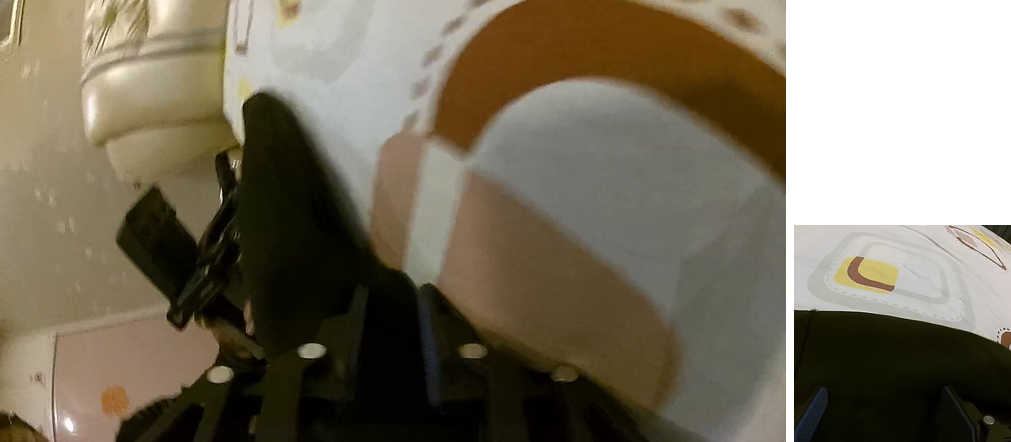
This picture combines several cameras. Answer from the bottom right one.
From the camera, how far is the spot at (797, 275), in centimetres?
17.3 centimetres.

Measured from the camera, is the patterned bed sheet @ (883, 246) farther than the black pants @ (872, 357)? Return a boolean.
True

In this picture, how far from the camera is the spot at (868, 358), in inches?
4.8 inches.

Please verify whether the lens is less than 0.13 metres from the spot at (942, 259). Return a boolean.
False

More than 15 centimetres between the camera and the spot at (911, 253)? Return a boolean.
True

